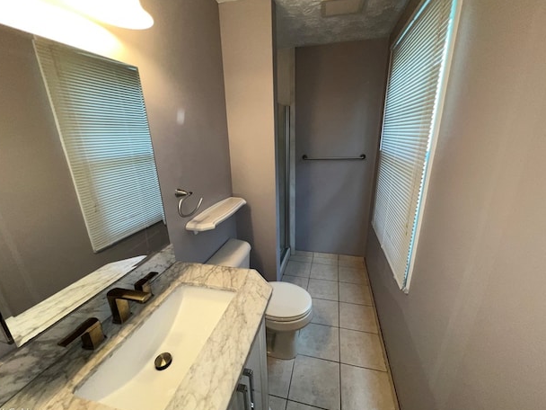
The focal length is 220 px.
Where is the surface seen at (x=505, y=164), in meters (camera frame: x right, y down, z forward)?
(0.60, -0.10, 0.57)

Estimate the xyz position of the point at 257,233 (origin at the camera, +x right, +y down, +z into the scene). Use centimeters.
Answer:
(-13, 24, 190)

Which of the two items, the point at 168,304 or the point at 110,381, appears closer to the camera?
the point at 110,381

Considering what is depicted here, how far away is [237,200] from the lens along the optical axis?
5.65 ft

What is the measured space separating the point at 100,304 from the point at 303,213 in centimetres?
217

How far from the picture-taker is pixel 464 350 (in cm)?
68

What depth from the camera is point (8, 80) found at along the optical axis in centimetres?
57

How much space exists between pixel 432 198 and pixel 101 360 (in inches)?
51.9

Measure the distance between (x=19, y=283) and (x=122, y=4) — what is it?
87 centimetres

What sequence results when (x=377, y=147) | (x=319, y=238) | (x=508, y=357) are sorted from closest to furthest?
(x=508, y=357), (x=377, y=147), (x=319, y=238)

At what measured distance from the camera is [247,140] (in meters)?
1.69

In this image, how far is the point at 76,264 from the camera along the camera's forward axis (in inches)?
28.5

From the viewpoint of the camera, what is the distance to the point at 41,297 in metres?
0.64

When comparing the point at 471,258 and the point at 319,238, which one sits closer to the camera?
the point at 471,258

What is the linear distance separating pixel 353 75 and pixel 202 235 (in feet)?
6.68

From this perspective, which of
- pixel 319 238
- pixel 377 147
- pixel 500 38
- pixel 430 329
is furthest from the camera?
pixel 319 238

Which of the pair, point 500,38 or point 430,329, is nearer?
point 500,38

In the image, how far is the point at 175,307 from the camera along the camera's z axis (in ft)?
3.20

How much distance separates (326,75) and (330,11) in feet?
2.22

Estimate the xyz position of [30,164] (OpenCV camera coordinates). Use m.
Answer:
(-0.65, -0.11, 0.61)

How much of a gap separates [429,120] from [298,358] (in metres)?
1.65

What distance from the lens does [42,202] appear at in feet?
2.09

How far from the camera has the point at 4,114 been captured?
0.57 meters
